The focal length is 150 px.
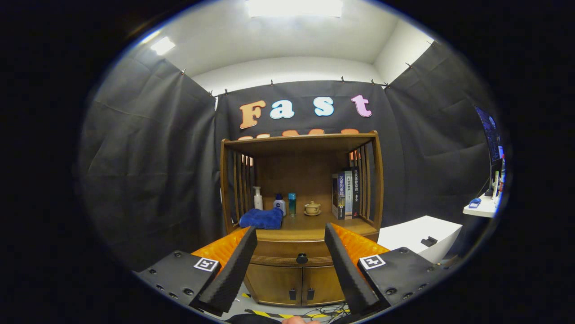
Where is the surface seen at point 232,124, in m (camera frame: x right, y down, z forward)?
(-0.649, -0.551, 1.472)

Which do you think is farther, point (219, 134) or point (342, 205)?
point (219, 134)

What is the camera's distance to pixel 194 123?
113.1 centimetres

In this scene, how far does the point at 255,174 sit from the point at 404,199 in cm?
139.8

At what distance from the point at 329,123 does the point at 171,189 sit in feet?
4.88

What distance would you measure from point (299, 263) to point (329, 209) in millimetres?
472

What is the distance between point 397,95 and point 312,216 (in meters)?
1.80

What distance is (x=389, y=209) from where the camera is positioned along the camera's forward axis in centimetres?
112.2

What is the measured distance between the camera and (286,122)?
1.38 m

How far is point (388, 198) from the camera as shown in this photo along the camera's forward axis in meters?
1.14

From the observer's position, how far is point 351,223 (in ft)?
1.90

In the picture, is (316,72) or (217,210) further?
(316,72)

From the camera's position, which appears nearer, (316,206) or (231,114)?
(316,206)

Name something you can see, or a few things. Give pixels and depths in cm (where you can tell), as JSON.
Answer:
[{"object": "folded blue towel", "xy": [262, 218], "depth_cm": 57.4}, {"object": "white box", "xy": [415, 236]}, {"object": "small blue-capped bottle", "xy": [280, 204]}, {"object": "white pump bottle", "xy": [258, 198], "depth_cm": 78.8}, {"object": "wooden cabinet", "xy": [300, 215], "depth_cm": 79.5}, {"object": "dark round knob", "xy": [301, 258], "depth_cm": 42.4}]

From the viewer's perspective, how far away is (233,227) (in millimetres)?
528

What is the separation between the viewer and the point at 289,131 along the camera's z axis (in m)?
1.37

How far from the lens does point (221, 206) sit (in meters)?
1.33

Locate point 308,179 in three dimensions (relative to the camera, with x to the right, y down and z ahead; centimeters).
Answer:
(10.4, 8.0, 86.2)
